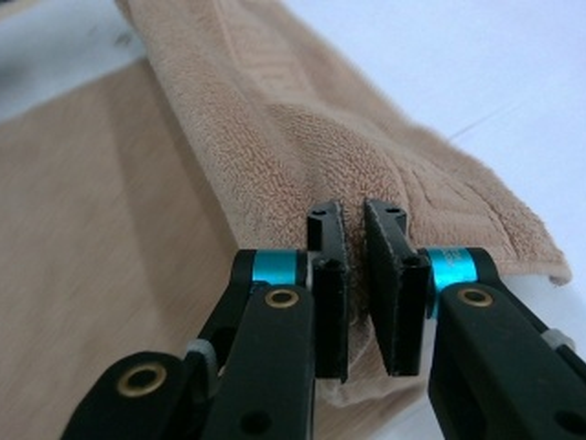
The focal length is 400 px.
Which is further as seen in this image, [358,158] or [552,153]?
[552,153]

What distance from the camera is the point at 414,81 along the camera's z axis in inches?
10.55

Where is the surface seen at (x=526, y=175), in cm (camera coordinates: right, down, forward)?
(12.7, -2.4, 21.0)

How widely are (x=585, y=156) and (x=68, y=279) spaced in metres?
0.301

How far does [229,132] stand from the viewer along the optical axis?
177mm

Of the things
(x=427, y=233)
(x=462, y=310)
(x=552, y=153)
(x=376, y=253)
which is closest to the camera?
(x=462, y=310)

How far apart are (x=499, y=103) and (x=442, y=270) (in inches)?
8.12

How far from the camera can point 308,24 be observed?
332 millimetres

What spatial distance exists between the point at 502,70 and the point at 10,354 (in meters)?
0.340

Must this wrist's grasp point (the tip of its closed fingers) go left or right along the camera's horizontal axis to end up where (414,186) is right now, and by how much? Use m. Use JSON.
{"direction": "right", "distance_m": 0.035}

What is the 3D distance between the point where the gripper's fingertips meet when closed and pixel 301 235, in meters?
0.024

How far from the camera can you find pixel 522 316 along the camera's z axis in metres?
0.063

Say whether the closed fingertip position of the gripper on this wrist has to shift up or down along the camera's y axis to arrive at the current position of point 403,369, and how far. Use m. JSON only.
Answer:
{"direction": "down", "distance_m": 0.026}

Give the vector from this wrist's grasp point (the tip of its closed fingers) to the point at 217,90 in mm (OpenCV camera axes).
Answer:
(-51, -71, 88)

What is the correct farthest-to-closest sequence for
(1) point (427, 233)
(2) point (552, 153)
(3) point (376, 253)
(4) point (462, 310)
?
(2) point (552, 153), (1) point (427, 233), (3) point (376, 253), (4) point (462, 310)

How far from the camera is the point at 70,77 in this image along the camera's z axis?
1.214 ft

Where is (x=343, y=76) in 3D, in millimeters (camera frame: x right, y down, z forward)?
(35, -98, 270)

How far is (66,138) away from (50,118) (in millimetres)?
40

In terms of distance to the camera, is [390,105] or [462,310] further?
[390,105]

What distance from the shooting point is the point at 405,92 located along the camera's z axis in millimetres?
264

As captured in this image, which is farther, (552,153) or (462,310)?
(552,153)

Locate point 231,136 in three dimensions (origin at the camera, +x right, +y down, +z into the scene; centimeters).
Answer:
(-2.6, -3.6, 17.5)

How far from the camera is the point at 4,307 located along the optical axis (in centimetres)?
23.9

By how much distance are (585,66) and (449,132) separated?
0.330 feet

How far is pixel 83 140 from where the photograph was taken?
0.313m

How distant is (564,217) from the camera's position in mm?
193

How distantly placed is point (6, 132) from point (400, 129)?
0.322 m
